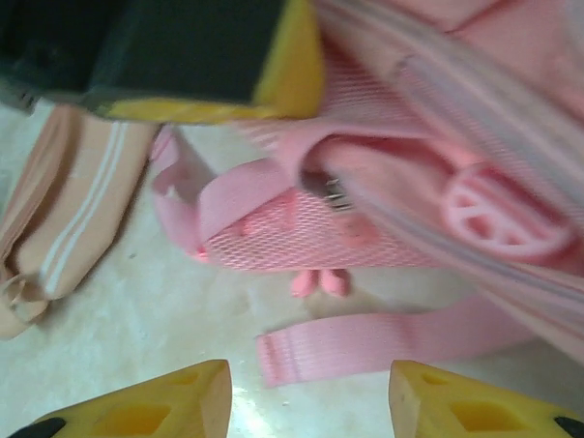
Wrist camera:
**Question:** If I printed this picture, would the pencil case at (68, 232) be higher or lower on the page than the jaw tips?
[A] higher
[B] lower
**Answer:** [A]

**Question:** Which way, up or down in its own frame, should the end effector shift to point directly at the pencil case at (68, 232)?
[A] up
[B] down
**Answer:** [B]

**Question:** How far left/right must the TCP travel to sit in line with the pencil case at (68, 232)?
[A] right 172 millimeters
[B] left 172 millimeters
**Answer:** [B]

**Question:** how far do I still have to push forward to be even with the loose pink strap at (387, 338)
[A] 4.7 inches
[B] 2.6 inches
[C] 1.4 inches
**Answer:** [B]

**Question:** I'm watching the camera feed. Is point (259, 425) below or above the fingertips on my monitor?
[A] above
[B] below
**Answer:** [B]

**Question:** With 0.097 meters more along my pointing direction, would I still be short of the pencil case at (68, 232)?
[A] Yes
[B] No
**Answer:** [A]

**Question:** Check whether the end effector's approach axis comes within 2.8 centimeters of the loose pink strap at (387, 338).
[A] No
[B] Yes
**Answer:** [A]

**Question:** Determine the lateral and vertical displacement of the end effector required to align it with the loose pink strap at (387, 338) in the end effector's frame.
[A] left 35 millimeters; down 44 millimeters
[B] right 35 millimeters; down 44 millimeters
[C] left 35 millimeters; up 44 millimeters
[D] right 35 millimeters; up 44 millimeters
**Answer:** [B]

